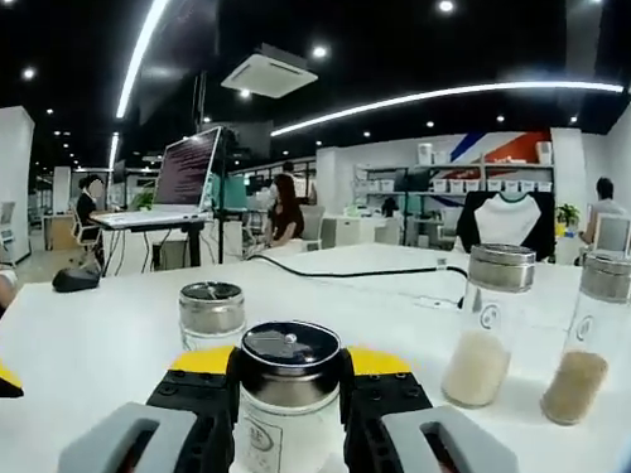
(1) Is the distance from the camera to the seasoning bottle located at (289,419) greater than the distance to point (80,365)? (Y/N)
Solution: N
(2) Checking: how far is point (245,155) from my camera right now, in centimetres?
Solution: It's 187.7 centimetres away.
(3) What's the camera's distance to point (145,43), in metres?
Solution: Approximately 1.646 metres.
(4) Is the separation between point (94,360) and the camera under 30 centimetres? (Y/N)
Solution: Y
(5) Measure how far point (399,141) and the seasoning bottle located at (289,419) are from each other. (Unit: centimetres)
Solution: roughly 575.5 centimetres
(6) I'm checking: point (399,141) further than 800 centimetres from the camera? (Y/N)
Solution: N
